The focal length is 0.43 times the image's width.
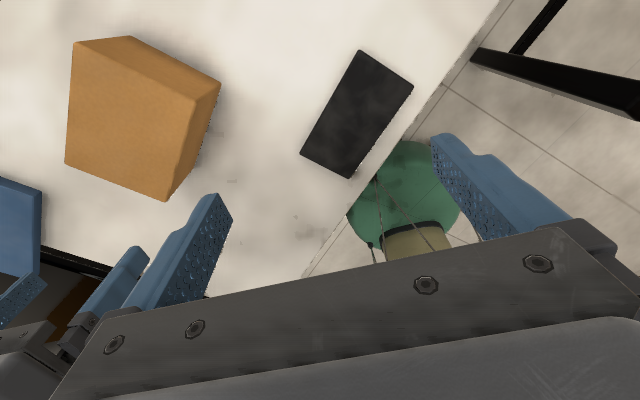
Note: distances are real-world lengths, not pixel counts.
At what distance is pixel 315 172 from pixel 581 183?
1.64 m

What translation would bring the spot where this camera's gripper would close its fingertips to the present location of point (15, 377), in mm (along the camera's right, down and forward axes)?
(-179, 113, 17)

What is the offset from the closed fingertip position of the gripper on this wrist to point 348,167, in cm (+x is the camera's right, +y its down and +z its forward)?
(4.6, -4.6, 34.0)

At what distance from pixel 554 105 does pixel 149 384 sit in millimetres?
1646

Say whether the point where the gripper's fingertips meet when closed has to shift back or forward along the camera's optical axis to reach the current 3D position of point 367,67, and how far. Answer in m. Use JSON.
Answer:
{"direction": "forward", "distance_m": 0.256}

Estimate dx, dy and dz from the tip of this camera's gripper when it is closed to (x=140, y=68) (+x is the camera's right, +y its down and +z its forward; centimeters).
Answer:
(-20.4, -13.8, 17.4)

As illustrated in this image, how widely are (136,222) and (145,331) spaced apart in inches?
23.03

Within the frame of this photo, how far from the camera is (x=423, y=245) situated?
3.919 ft

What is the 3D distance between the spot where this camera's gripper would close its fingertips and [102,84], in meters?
0.32

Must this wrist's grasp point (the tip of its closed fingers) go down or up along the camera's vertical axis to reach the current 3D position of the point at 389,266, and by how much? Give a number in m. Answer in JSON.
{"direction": "down", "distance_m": 0.024}

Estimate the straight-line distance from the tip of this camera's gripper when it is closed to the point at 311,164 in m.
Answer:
0.35

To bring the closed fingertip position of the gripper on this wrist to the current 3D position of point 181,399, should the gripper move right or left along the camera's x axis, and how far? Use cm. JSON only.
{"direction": "left", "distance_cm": 2.6}

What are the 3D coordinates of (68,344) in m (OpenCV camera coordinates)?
(-0.164, 0.094, 0.189)

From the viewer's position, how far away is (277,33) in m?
0.39

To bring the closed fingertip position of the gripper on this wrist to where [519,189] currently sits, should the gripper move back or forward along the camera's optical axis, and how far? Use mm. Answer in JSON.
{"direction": "back", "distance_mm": 62}

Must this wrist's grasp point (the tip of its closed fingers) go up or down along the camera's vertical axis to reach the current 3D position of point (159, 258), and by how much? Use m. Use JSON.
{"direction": "down", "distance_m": 0.033}

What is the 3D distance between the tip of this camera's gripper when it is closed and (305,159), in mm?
346

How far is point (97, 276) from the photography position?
0.72 meters

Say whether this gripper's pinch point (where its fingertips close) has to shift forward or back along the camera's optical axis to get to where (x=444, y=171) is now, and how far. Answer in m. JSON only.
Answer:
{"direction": "back", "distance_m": 0.023}

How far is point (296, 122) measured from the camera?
1.501 feet
